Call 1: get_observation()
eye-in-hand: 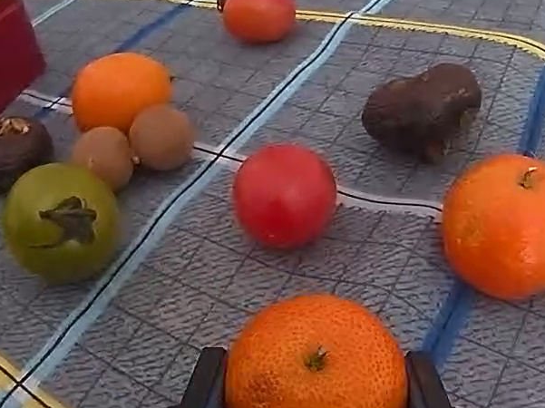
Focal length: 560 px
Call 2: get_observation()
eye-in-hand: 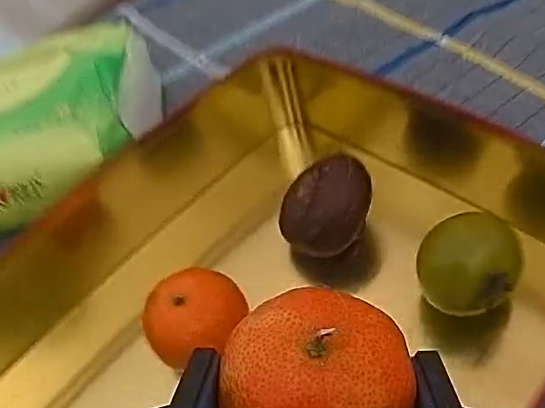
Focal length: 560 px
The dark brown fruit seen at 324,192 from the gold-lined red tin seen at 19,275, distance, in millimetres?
124
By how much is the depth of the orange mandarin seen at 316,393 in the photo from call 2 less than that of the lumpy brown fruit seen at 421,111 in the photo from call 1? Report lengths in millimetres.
76
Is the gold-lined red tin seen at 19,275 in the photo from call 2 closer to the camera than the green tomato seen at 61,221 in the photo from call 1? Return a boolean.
false
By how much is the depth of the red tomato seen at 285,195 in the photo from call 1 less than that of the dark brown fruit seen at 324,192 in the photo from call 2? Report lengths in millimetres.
53
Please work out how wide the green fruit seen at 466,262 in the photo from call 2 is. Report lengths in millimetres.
37
